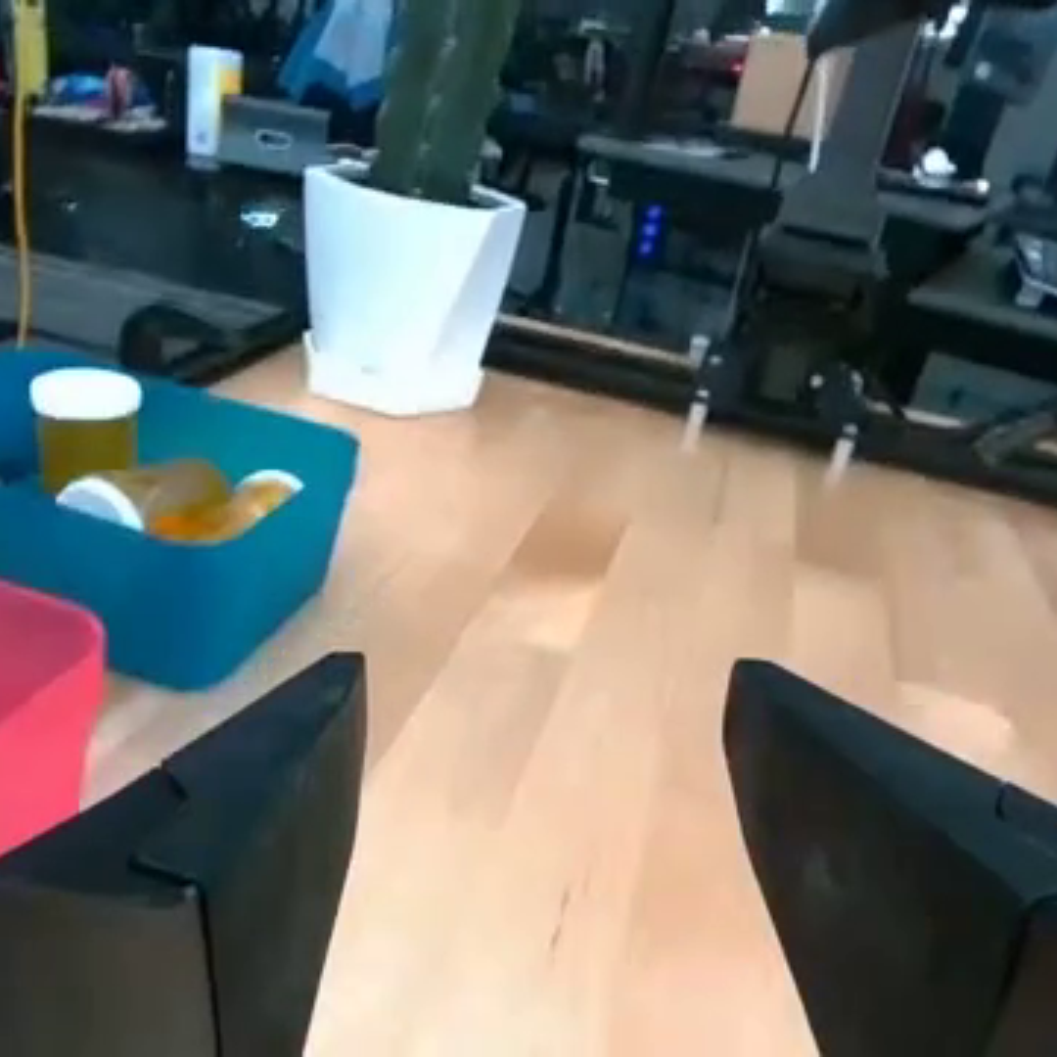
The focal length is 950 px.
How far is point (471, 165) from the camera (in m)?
0.62
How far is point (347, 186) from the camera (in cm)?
58.8
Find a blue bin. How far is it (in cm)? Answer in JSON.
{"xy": [192, 600], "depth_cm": 33.4}
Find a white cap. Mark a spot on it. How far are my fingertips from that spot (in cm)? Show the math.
Where the fingertips would meet: at (551, 705), depth ≈ 11.0 cm
White cap: at (80, 394), depth ≈ 42.1 cm
Ahead = object depth - fingertip depth = 42.1 - 11.0 = 31.1 cm
Right of the fingertips ≈ -18.0 cm
Down from the fingertips ≈ -8.3 cm
Straight-line distance = √(ahead² + right² + down²) = √(31.1² + (-18.0)² + (-8.3)²) = 36.9 cm
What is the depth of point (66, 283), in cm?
355.2
